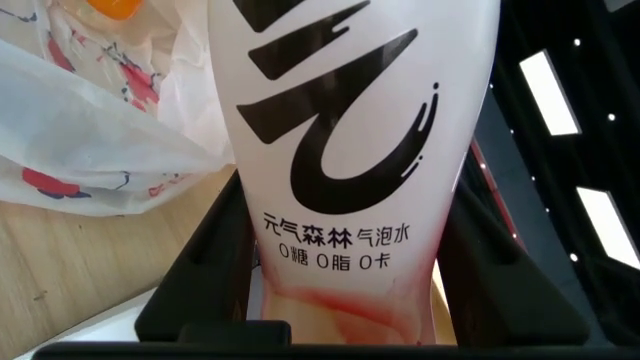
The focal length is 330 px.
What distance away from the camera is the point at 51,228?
0.156m

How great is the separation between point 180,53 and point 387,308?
322mm

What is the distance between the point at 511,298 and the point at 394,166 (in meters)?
0.038

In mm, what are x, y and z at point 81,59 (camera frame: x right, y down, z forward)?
(-170, -86, 236)

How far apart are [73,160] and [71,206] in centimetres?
2.2

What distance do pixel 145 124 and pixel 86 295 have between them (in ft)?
0.301

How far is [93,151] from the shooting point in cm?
16.0

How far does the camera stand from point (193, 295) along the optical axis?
0.238 feet

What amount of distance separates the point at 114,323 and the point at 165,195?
109 mm

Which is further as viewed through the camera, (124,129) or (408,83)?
(124,129)

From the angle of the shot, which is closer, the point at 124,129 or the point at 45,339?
the point at 45,339

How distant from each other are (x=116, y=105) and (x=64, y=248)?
0.242 ft

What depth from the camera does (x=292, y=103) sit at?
0.067 m

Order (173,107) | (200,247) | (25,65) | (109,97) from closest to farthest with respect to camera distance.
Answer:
(200,247) < (25,65) < (109,97) < (173,107)

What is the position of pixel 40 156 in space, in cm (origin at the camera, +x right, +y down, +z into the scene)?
(-11.9, -1.0, 14.0)

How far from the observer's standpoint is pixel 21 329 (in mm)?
129

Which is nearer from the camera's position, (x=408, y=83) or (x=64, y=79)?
(x=408, y=83)

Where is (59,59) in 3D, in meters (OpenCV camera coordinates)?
(-0.169, -0.078, 0.214)

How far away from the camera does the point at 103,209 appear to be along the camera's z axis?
17.0 centimetres

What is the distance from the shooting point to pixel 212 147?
0.271 meters

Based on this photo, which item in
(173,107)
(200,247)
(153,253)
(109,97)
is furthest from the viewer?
(173,107)

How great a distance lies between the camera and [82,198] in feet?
0.526

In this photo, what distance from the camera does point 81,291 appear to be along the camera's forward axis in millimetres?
157
